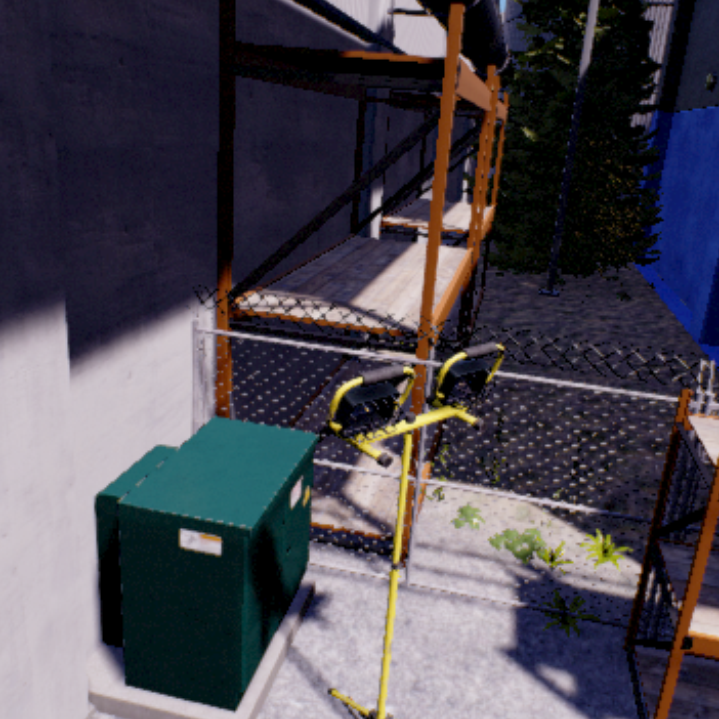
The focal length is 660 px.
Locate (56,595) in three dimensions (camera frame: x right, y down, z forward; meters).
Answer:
(-1.74, 1.34, 4.02)

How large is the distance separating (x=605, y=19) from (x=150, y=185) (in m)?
16.0

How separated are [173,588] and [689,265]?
16302mm

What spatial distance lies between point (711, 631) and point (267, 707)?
9.82 feet

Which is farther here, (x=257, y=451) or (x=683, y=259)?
(x=683, y=259)

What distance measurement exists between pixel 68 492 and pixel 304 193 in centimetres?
478

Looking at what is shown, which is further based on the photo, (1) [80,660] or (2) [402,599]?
(2) [402,599]

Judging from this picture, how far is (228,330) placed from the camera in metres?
5.99

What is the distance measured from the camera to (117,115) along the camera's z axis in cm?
410

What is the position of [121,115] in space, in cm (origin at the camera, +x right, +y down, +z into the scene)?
(-149, -155, 414)

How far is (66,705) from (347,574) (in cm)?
246

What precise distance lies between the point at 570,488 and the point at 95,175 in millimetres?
6118

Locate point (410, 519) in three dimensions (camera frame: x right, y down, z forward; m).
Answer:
(0.50, 1.46, 6.17)

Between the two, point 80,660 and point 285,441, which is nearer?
point 80,660

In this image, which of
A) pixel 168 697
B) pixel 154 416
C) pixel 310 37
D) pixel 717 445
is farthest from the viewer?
pixel 310 37

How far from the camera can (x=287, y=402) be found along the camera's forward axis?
27.5ft

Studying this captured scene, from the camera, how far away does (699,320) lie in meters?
13.5

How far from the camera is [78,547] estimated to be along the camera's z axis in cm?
415

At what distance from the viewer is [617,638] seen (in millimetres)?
5510

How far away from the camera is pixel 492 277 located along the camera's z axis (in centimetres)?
1822

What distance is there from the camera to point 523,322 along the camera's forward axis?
14147mm

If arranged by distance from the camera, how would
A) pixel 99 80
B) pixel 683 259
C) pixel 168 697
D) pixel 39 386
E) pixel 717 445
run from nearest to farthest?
pixel 39 386 → pixel 99 80 → pixel 717 445 → pixel 168 697 → pixel 683 259

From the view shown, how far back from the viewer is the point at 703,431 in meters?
4.38
